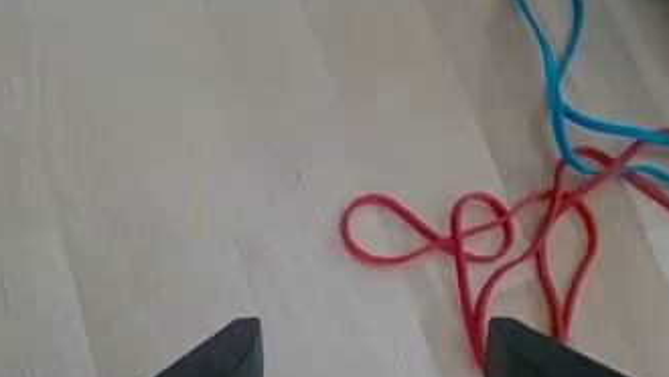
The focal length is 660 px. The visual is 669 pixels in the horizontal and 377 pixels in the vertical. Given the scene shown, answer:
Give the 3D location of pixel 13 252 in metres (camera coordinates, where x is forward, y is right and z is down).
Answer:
(0.176, -0.088, 0.017)

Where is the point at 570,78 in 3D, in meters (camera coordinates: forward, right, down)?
(0.257, 0.089, -0.041)

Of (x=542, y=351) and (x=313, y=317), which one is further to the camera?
(x=313, y=317)

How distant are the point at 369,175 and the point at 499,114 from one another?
5.8 centimetres

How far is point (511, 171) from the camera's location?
23.1 cm

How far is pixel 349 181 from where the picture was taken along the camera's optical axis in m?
0.213

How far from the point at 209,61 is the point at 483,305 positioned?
0.117 meters

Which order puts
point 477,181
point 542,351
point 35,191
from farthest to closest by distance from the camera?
point 477,181
point 35,191
point 542,351

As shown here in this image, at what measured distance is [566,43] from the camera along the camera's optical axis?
26.4 cm

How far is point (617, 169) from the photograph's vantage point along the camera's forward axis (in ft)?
0.800

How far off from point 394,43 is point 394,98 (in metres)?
0.023

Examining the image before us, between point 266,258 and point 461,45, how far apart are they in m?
0.112

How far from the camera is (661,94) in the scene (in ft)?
0.873

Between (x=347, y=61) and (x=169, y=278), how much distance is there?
9.8 cm

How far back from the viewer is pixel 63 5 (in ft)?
0.694

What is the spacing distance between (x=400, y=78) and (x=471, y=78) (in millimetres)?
28

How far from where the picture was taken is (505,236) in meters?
0.220

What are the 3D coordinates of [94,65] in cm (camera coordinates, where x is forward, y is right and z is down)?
(20.5, -7.4, -3.8)

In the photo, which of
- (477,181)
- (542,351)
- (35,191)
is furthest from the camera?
(477,181)

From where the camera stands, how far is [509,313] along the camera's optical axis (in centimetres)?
20.8

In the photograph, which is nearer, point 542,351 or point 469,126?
point 542,351

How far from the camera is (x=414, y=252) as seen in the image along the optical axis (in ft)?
0.683

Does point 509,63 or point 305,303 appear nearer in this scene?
point 305,303
